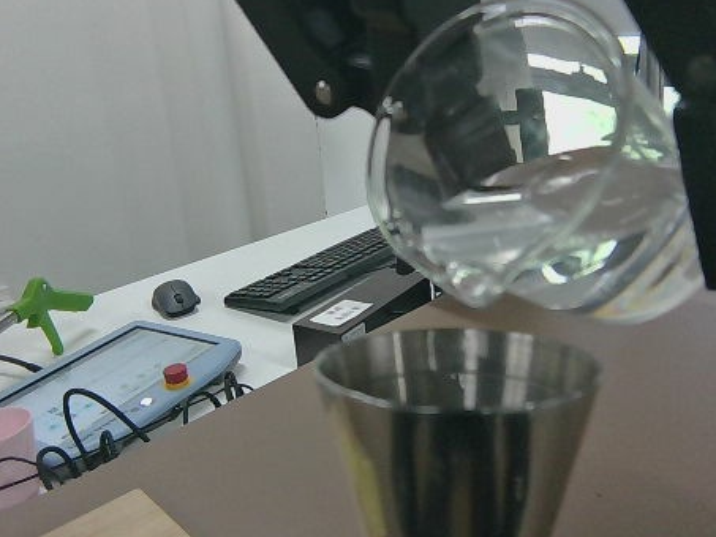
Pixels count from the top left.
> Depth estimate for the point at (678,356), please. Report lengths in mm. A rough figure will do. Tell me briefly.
It's 730 mm away.
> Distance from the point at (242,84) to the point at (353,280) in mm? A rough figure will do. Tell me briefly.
Straight line: 1414 mm.
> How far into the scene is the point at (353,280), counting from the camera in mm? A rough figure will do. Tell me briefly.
The depth is 1283 mm.
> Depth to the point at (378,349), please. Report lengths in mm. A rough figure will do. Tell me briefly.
About 154 mm.
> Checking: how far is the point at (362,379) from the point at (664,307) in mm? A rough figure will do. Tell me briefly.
Around 76 mm, point to point.
